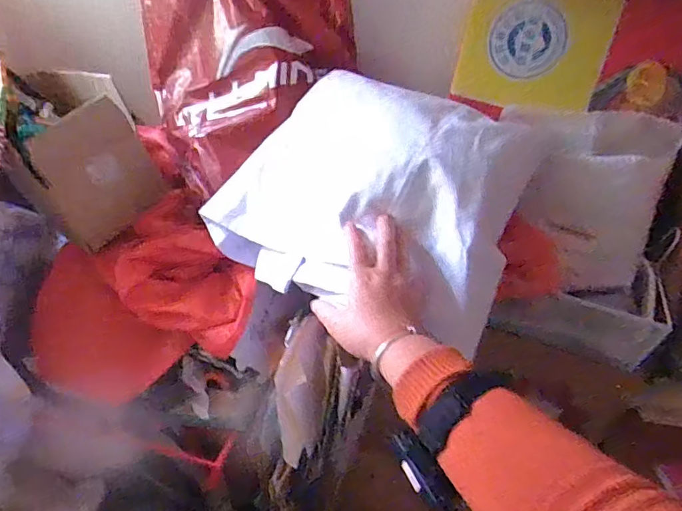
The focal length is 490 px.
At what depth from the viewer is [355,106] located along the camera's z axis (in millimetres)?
630

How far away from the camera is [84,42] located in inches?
38.28

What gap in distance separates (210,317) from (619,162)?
56.8 centimetres

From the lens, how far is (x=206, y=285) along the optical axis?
2.270ft

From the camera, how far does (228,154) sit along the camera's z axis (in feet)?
2.34

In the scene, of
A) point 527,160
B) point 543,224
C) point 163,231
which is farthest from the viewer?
point 163,231

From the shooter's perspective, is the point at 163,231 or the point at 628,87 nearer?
the point at 628,87

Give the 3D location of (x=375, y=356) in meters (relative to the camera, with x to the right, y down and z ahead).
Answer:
(0.031, 0.090, 0.439)

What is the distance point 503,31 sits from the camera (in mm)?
598

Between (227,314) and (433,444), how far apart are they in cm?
37.3

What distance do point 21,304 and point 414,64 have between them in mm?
731

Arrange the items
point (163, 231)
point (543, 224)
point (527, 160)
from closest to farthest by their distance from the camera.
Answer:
point (527, 160), point (543, 224), point (163, 231)

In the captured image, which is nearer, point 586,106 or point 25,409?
point 586,106

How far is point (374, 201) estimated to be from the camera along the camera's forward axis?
0.55 meters

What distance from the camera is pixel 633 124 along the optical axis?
618mm

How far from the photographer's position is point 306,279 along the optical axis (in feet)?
1.79

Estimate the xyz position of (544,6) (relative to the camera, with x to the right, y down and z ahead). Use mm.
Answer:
(233, -285, 564)

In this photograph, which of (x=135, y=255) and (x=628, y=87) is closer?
(x=628, y=87)

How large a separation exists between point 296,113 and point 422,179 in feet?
0.74

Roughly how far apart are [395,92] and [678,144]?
1.147 ft

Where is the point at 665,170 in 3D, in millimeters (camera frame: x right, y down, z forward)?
(405, -106, 614)

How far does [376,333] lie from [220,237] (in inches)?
12.11

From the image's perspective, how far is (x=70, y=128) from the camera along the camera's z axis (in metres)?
0.66
